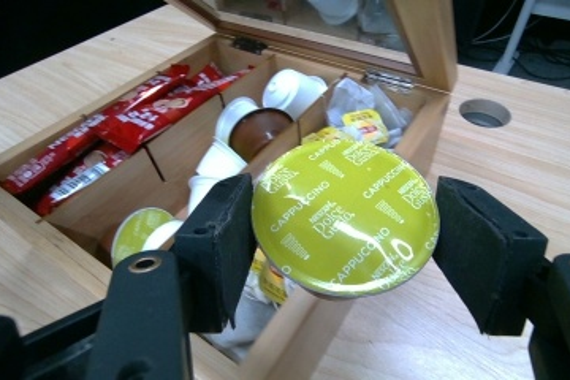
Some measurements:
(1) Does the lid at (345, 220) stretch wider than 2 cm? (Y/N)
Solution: Y.
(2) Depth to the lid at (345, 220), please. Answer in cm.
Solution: 8 cm.
